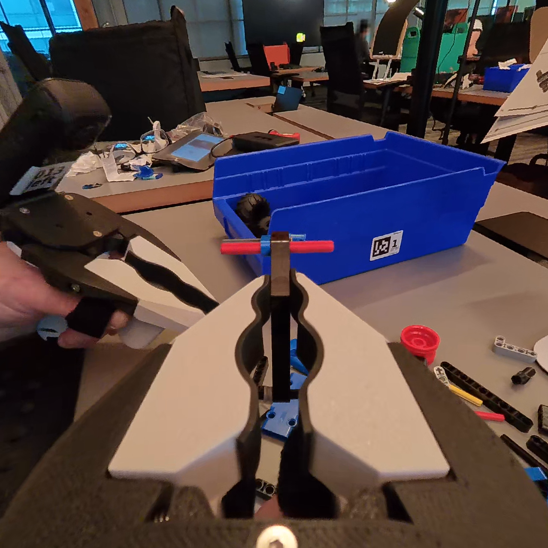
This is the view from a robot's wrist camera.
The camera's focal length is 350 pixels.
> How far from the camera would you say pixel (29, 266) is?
23.6 cm.
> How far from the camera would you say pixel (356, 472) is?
6.2 cm.
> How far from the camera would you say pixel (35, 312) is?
23.8 cm.
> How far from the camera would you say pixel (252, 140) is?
66.1 cm.
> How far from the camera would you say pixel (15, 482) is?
19.8 cm.
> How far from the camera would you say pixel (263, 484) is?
19.9 cm.
